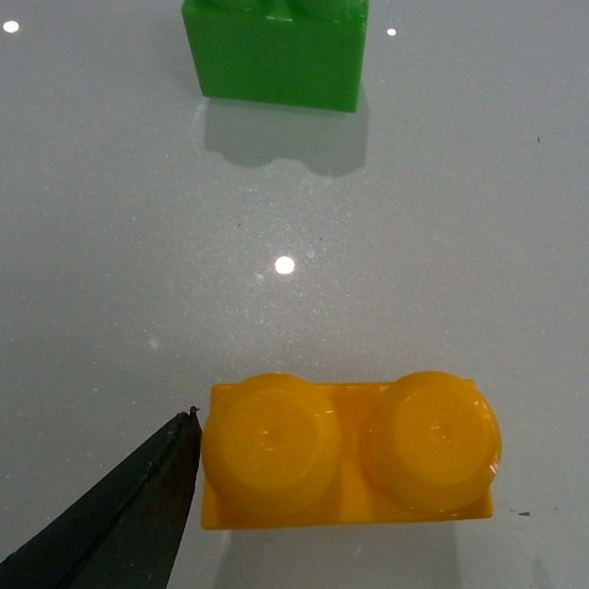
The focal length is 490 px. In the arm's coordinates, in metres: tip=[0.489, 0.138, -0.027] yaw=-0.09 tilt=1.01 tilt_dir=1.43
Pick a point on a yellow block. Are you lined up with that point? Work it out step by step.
Yellow block: at (347, 448)
Where the gripper would land if lowered straight down: (384, 404)
Error right in the picture ≈ -0.007 m
Error up in the picture ≈ -0.009 m
Picture right, in the arm's axes = (cos(yaw), sin(yaw)) = (cos(-0.09), sin(-0.09)) = (0.996, -0.090)
Picture up, in the arm's axes = (-sin(yaw), cos(yaw)) = (0.090, 0.996)
Move = error right × picture right + error up × picture up = -0.007 × (0.996, -0.090) + (-0.009) × (0.090, 0.996) = (-0.008, -0.008) m
Goal = tip + move = (0.489, 0.138) + (-0.008, -0.008) = (0.481, 0.130) m
Distance to move = √((-0.008)² + (-0.008)²) = 0.011 m
Lined up (within 0.02 m)? 0.011 < 0.02, so yes
